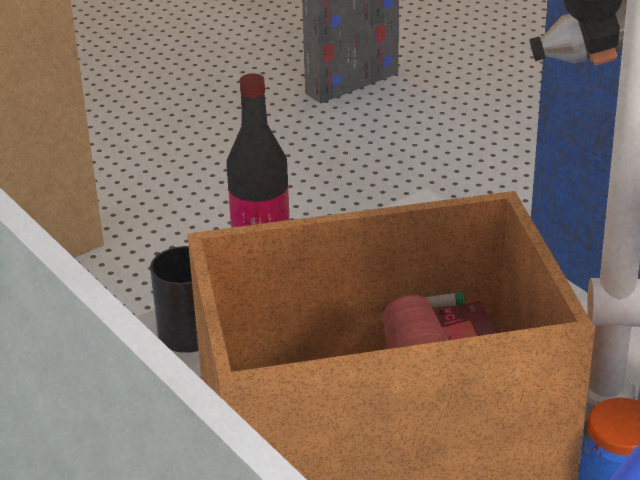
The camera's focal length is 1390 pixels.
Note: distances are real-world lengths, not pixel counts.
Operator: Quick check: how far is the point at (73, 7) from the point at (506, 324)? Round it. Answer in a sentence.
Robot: The distance is about 2.7 metres.
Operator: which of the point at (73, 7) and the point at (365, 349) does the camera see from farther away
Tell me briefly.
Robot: The point at (73, 7), I'd say.
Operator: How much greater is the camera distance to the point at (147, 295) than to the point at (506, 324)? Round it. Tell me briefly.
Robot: About 1.3 metres further away.
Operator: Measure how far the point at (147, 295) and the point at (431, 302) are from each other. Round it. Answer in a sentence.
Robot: The distance is about 1.4 metres.
